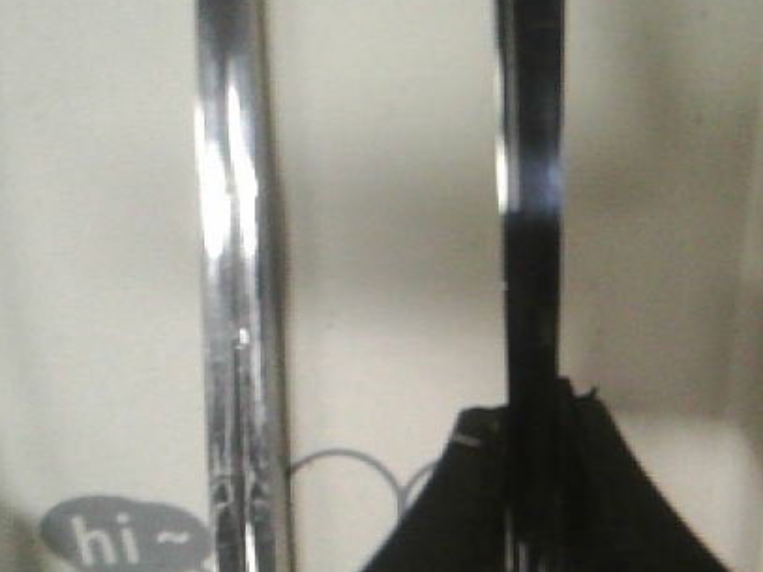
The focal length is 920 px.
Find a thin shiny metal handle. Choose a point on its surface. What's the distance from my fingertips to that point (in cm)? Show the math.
Where the fingertips would meet: at (542, 477), depth ≈ 11.7 cm
Thin shiny metal handle: at (244, 347), depth ≈ 15.5 cm
Ahead = object depth - fingertip depth = 15.5 - 11.7 = 3.8 cm
Right of the fingertips ≈ -4.9 cm
Down from the fingertips ≈ -1.1 cm
Distance = √(ahead² + right² + down²) = √(3.8² + (-4.9)² + (-1.1)²) = 6.3 cm
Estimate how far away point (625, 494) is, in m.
0.089
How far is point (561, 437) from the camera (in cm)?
10.3
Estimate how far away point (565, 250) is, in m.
0.147
